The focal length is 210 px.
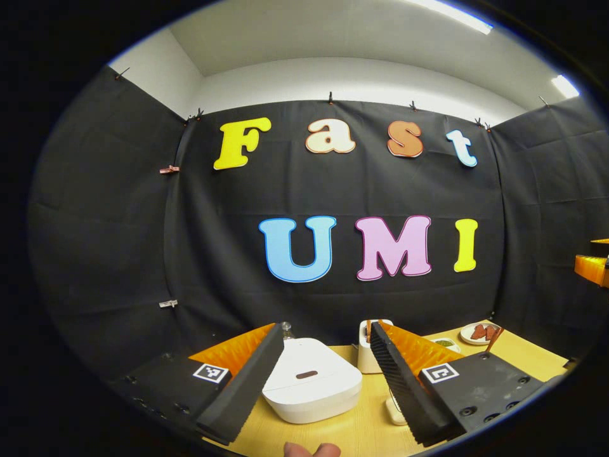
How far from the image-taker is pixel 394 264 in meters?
0.78

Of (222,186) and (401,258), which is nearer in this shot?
(401,258)

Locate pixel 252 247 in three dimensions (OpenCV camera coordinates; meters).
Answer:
(-0.224, 0.090, 0.851)

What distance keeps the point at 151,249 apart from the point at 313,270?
74.3 centimetres

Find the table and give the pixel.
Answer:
(354, 431)

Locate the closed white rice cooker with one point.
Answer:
[310,379]

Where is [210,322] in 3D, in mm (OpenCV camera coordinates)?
(-465, 505, 813)

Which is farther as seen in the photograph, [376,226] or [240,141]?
[240,141]

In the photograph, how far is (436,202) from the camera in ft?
2.55

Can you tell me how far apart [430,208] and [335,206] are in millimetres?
434

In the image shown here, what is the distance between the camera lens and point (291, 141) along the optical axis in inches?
35.04

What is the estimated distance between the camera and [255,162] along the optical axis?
891 mm

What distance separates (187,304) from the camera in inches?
31.65

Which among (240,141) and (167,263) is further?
(240,141)

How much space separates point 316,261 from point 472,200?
0.84 metres

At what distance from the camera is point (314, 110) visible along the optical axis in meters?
0.90

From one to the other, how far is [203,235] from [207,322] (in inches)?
18.64

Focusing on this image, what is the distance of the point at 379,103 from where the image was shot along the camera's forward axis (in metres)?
0.86

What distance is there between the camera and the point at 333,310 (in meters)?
0.79
